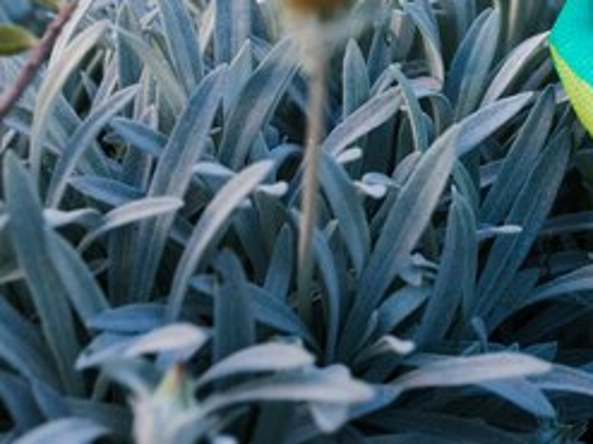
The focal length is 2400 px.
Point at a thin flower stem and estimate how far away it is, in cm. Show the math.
Position in the image: (310, 154)
Edges: (303, 320), (315, 20)
Size in the image = √((315 - 303)² + (320 - 20)²) = 300 px
Real size ≈ 7.2 cm
Distance = focal length × real size / size in the image = 2400 × 7.2 / 300 = 57.6 cm
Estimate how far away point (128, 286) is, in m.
0.673
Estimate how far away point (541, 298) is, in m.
0.710
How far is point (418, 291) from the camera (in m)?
0.674
